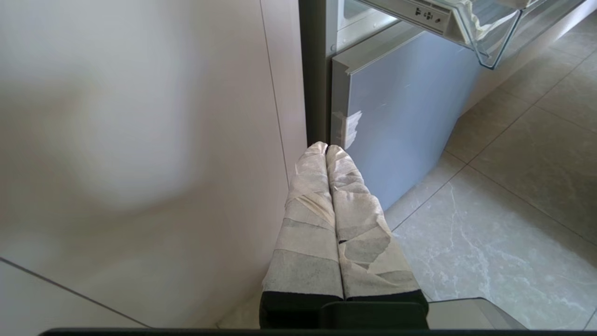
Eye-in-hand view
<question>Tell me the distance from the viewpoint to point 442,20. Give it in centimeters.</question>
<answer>about 42.5 centimeters</answer>
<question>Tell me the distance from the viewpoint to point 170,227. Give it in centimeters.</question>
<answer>about 58.2 centimeters</answer>
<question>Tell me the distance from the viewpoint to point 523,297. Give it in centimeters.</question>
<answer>about 102.3 centimeters</answer>
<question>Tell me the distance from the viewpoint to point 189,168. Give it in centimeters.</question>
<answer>about 52.1 centimeters</answer>
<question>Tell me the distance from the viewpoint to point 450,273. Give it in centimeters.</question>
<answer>about 107.7 centimeters</answer>
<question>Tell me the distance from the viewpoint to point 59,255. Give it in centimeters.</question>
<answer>about 45.8 centimeters</answer>
